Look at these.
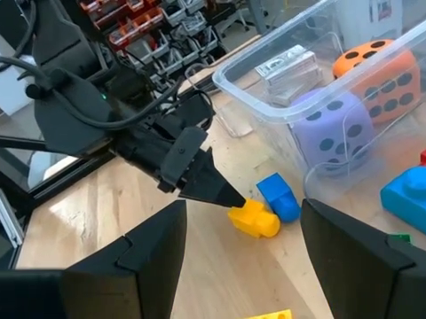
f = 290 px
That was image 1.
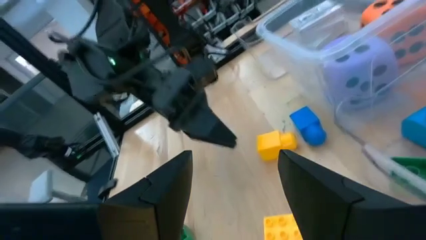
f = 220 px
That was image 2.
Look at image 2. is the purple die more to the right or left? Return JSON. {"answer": "right"}
